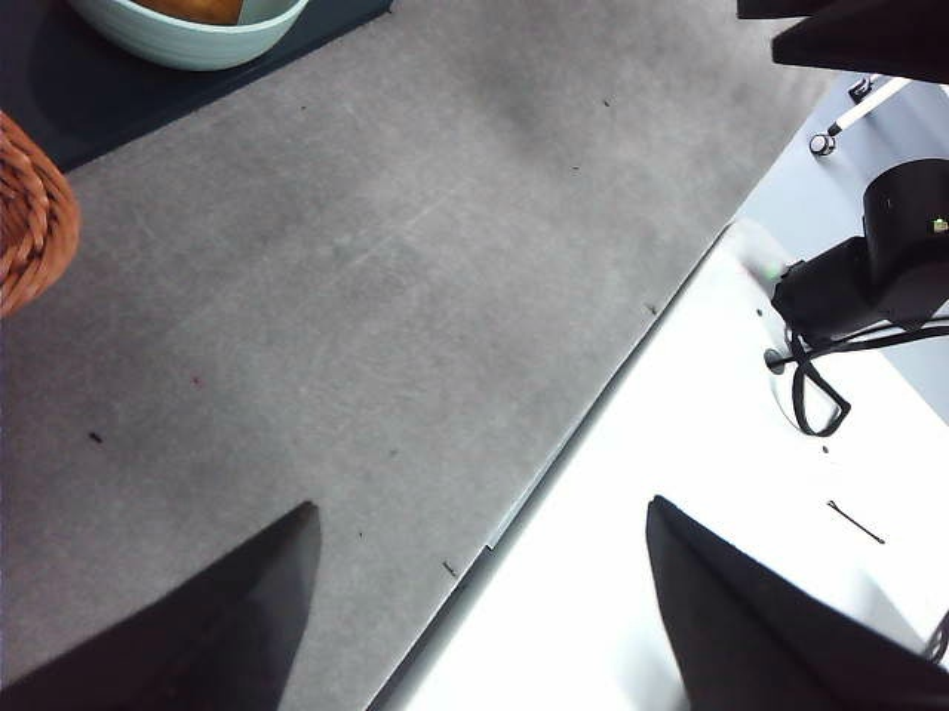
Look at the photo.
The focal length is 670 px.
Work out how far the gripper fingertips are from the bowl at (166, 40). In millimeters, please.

270 millimeters

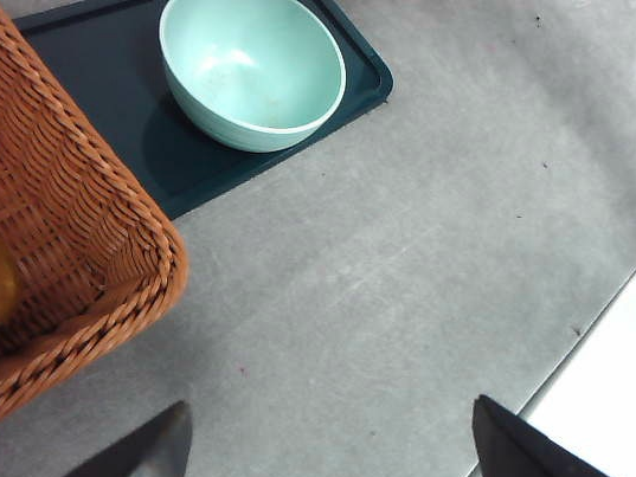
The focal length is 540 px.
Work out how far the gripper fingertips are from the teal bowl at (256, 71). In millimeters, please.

341 millimeters

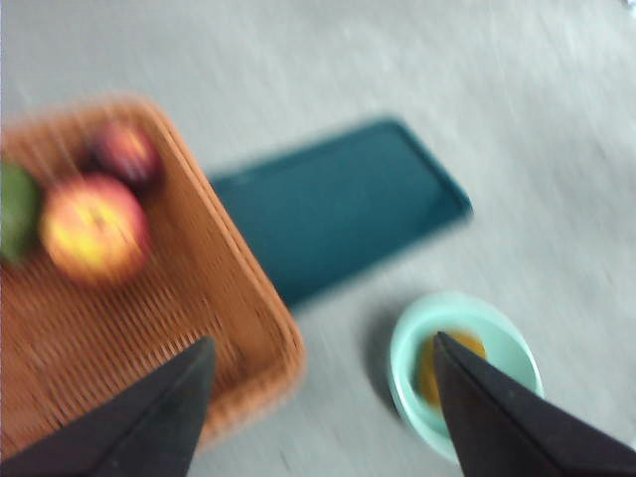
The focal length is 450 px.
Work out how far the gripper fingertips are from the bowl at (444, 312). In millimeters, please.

284 millimeters

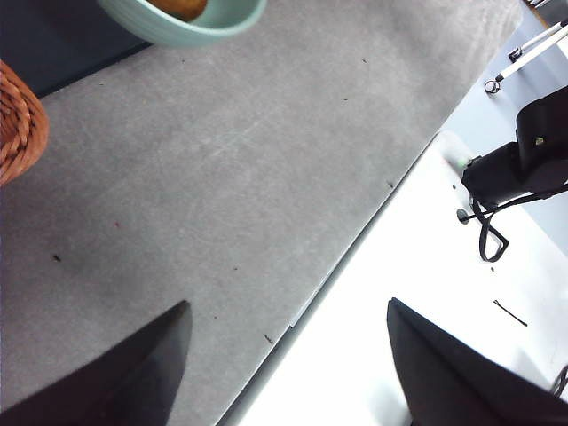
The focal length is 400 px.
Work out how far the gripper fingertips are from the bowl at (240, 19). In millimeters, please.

232 millimeters

